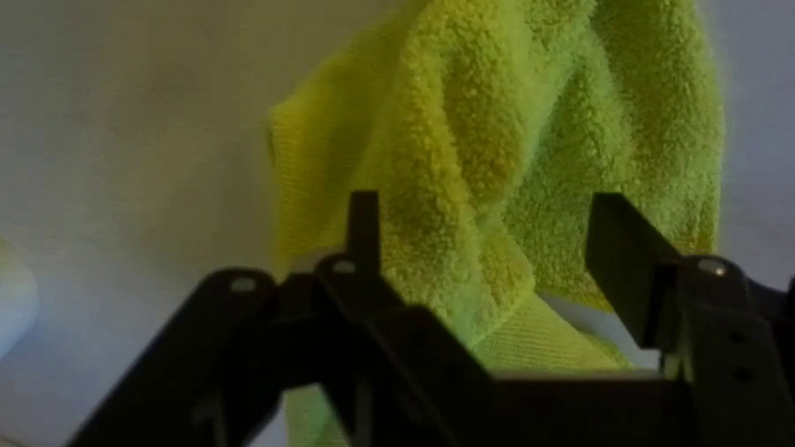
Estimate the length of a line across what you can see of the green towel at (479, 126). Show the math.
Physical span: about 14.1 cm
Opposite edges: (271, 135), (721, 116)
Span in pixels = sqrt((721 - 271)^2 + (135 - 116)^2) = 450 px
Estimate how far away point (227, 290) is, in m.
0.11
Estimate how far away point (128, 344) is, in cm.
32.5
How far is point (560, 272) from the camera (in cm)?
22.7
